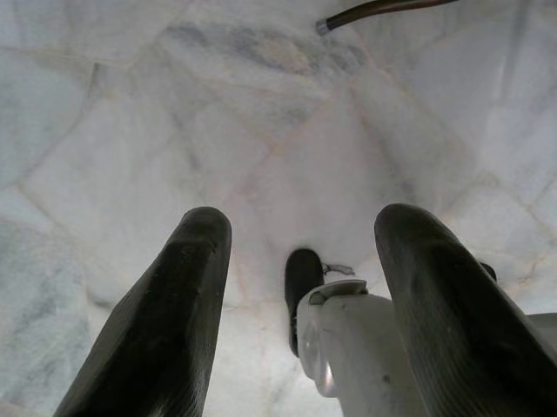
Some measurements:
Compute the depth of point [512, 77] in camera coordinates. 67.2 cm.
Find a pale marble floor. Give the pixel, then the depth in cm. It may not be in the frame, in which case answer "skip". [173, 130], 66.1 cm
